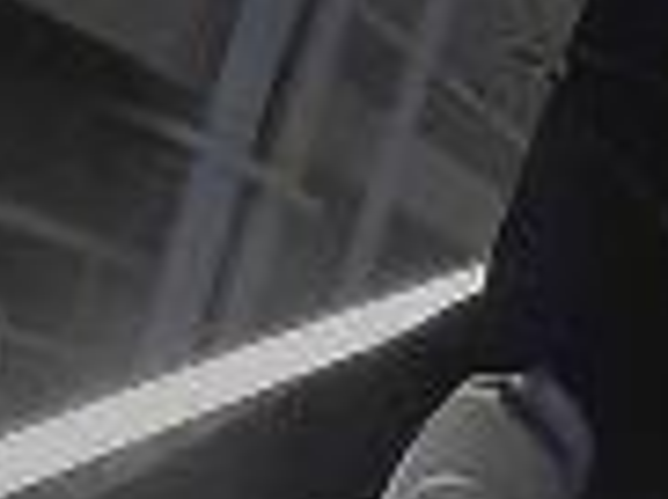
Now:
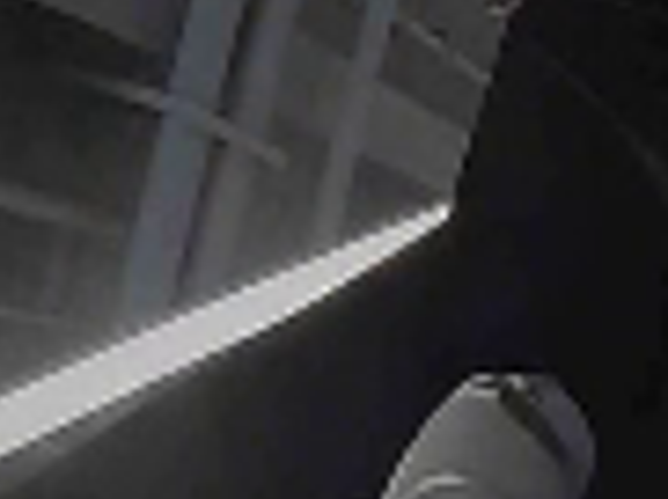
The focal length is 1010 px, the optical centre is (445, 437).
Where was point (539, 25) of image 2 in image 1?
[582, 100]
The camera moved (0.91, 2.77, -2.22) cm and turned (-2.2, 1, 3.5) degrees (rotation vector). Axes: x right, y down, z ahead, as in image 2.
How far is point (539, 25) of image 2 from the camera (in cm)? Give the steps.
Match in image 1: (582, 100)
Lens distortion: too large to triangulate
Estimated depth ≈ 142.9 cm
